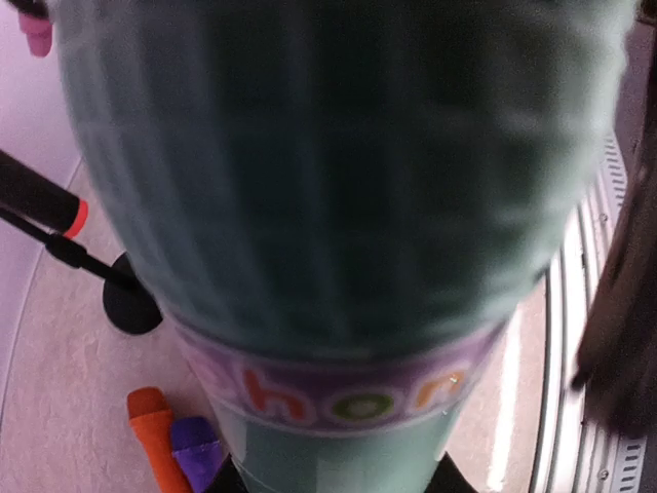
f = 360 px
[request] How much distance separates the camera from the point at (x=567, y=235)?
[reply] 33.4 cm
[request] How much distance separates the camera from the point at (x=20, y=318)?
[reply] 43.4 cm
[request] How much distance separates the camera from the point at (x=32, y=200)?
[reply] 19.4 cm
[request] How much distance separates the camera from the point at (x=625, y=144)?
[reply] 35.8 cm
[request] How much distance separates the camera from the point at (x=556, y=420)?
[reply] 26.7 cm
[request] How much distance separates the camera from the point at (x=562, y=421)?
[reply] 26.5 cm
